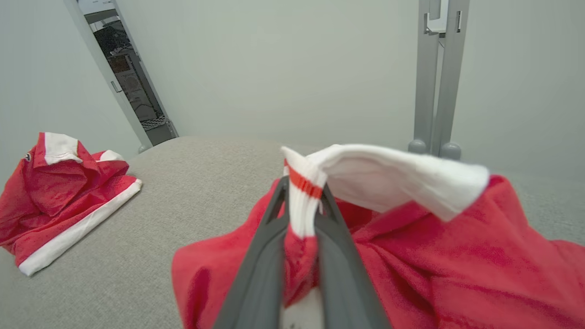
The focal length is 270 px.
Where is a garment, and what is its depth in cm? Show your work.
Position in the image: (70, 185)
Opposite edges: (22, 158), (85, 234)
Size in pixels = √((85 − 22)² + (234 − 158)²) = 99 px
Actual size ≈ 12.4 cm
Depth = focal length × actual size / size in pixels = 270 × 12.4 / 99 = 33.8 cm
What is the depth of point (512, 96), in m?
0.485
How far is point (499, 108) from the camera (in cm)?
50.6
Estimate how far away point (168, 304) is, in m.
0.241
